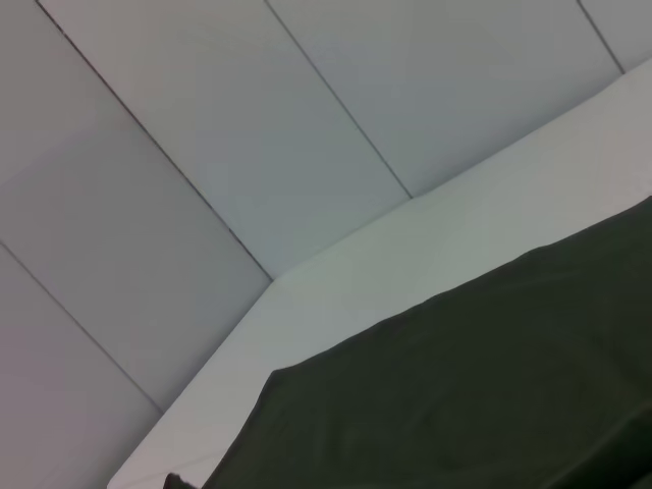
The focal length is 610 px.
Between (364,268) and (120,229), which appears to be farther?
(120,229)

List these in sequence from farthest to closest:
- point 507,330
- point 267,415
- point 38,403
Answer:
point 38,403, point 267,415, point 507,330

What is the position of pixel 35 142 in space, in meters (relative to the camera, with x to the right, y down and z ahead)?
(-0.523, -0.184, 1.100)

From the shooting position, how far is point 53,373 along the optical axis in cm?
98.2

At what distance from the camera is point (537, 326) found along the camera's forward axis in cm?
49.1

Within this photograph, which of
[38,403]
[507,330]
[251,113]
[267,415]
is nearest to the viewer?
[507,330]

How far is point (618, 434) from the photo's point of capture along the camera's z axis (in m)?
0.281

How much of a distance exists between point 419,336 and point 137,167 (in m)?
0.809

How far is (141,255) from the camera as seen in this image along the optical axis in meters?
1.167

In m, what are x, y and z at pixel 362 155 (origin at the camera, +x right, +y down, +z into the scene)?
(0.055, -0.164, 1.111)

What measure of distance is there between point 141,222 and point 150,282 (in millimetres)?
121

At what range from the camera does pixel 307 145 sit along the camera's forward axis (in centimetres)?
114.0

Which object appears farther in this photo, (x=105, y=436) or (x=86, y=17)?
(x=86, y=17)

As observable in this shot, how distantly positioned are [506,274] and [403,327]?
0.126 m

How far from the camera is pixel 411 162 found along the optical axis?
108.3 centimetres

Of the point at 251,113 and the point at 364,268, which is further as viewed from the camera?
the point at 251,113

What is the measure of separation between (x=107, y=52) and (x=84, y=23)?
64mm

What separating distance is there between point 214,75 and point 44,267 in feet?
1.462

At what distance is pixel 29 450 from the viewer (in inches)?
36.11

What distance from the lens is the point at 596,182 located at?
0.648 meters

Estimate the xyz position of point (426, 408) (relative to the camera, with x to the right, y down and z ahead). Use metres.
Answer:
(0.076, 0.130, 0.497)

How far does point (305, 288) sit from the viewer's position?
1.112m

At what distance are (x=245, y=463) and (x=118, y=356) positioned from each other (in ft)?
1.647
